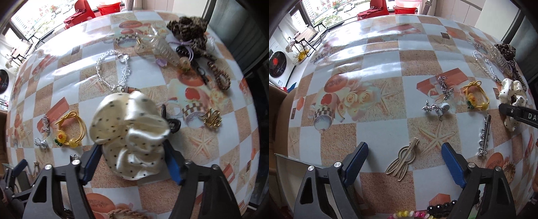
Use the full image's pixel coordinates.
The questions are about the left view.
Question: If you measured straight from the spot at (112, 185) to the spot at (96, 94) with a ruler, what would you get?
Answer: ~0.129 m

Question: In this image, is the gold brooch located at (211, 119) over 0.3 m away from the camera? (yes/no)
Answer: No

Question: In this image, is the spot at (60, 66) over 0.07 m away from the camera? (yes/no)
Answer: Yes

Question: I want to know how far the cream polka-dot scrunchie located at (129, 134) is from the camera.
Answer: ~0.083 m

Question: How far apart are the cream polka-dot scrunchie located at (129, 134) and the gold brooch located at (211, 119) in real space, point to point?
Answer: ~0.128 m

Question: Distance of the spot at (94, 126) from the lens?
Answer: ~0.090 m

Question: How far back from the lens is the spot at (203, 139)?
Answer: ~0.119 m

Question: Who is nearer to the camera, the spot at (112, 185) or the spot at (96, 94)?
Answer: The spot at (112, 185)

